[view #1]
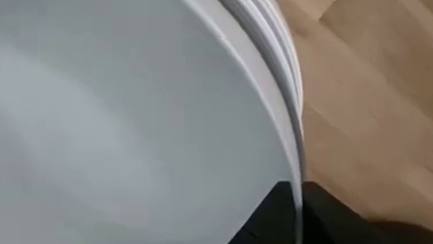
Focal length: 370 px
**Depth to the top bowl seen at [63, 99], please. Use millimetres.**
142 millimeters.

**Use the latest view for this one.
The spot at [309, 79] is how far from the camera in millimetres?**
Maybe 231 millimeters.

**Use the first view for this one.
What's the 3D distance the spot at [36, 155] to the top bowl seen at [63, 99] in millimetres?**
28 millimeters

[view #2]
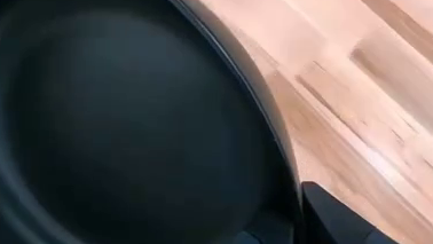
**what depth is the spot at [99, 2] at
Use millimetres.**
Looks like 128 millimeters.

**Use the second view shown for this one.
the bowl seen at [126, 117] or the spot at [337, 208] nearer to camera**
The spot at [337, 208] is the nearer one.

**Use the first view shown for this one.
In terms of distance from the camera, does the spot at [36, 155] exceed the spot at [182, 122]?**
Yes

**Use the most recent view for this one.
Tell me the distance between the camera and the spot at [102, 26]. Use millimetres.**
The depth is 132 millimeters.

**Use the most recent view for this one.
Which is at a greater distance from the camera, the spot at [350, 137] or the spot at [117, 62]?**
The farther one is the spot at [350, 137].

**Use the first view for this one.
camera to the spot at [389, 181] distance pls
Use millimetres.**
The camera is 249 millimeters from the spot at [389, 181].

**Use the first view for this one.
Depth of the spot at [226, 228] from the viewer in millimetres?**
Estimated at 131 millimeters.

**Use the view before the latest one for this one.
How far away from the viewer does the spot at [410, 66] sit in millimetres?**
Somewhere near 209 millimeters.

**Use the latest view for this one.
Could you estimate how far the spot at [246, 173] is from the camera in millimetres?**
That's 124 millimeters.

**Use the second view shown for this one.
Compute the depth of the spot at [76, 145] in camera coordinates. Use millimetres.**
About 150 millimeters from the camera.

